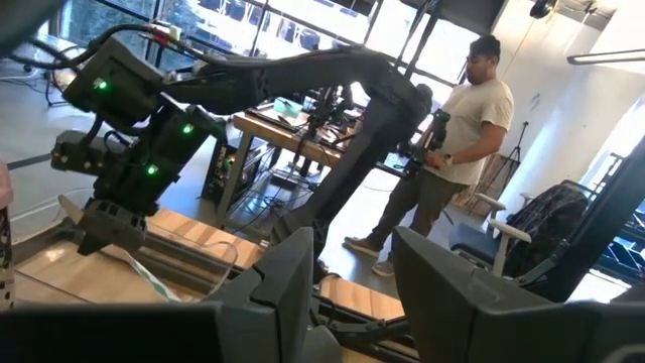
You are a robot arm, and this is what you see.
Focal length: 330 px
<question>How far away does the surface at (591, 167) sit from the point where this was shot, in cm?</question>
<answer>Depth: 361.9 cm.</answer>
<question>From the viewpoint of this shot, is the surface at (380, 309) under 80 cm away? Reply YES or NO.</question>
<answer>YES</answer>
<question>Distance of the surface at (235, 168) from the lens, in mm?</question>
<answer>Around 1845 mm.</answer>
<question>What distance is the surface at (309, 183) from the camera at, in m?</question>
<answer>Its depth is about 2.920 m.</answer>
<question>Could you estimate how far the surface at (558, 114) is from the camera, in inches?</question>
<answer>Somewhere near 153.7 in.</answer>
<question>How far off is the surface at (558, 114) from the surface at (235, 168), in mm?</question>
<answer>Best guess: 3992 mm.</answer>
